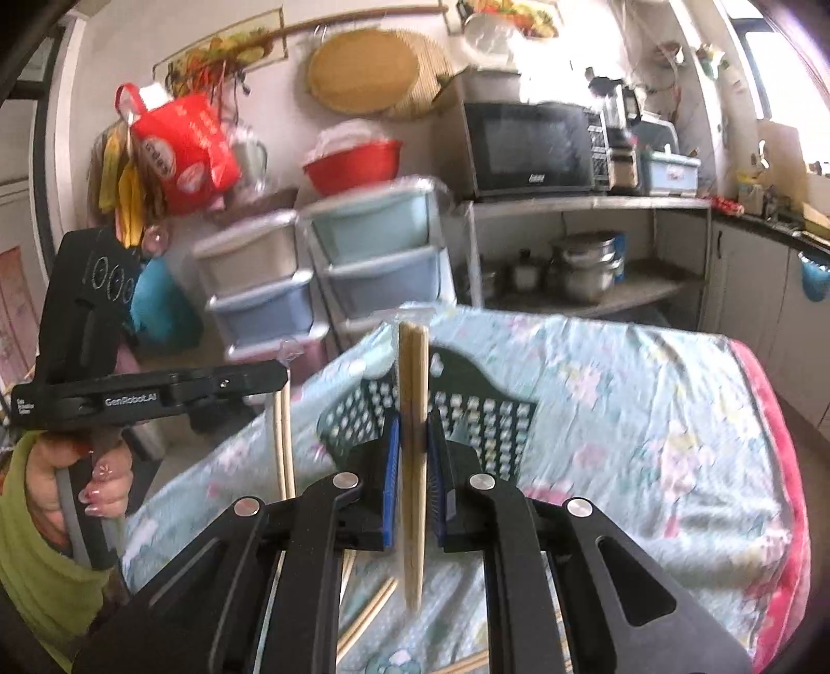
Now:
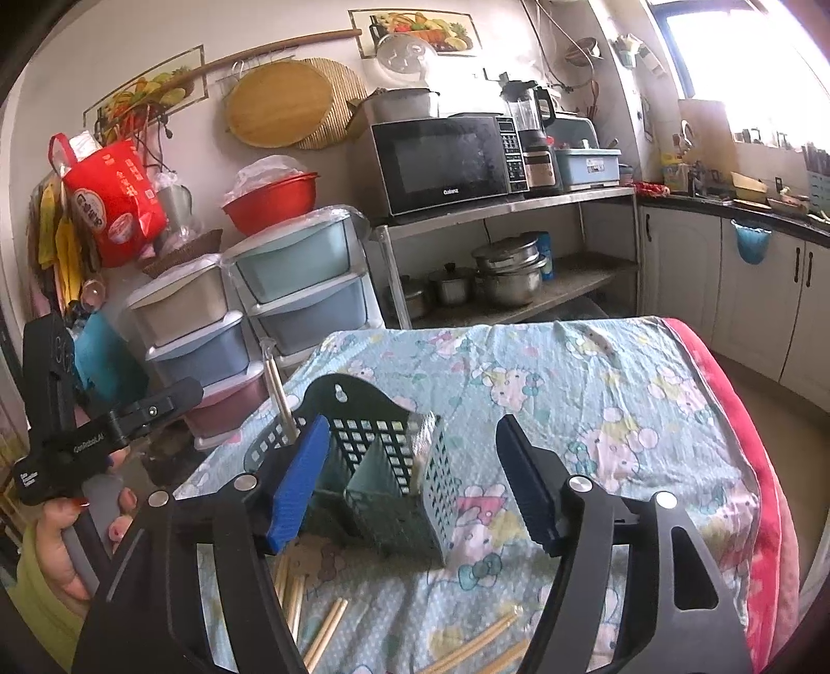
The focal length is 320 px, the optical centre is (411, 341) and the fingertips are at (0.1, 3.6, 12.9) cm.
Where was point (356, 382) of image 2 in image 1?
[454, 357]
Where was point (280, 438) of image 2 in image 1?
[358, 403]
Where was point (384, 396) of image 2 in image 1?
[482, 375]
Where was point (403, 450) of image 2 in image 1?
[487, 433]
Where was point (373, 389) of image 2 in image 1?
[471, 366]
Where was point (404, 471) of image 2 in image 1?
[482, 454]
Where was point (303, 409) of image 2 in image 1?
[390, 377]
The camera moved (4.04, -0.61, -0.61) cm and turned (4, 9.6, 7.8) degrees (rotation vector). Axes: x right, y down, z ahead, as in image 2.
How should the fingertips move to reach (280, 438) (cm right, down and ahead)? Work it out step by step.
Same point in image 1: (358, 403)
Lens distortion: too large to triangulate
Estimated depth: about 29.4 cm
Right of the camera: about -13.3 cm
Down from the camera: about 9.9 cm
From the fingertips = (right, down, depth) - fingertips = (-13.3, 9.9, 29.4) - (0.1, 3.6, 12.9) = (-13.4, 6.3, 16.5) cm
Between the fingers? no
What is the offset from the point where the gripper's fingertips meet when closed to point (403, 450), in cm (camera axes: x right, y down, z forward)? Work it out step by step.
Same point in image 1: (487, 433)
Lens distortion: too large to triangulate
Estimated depth: about 27.3 cm
Right of the camera: about -0.8 cm
Down from the camera: about 9.8 cm
From the fingertips = (right, down, depth) - fingertips = (-0.8, 9.8, 27.3) - (0.1, 3.6, 12.9) = (-0.9, 6.2, 14.4) cm
Between the fingers? no
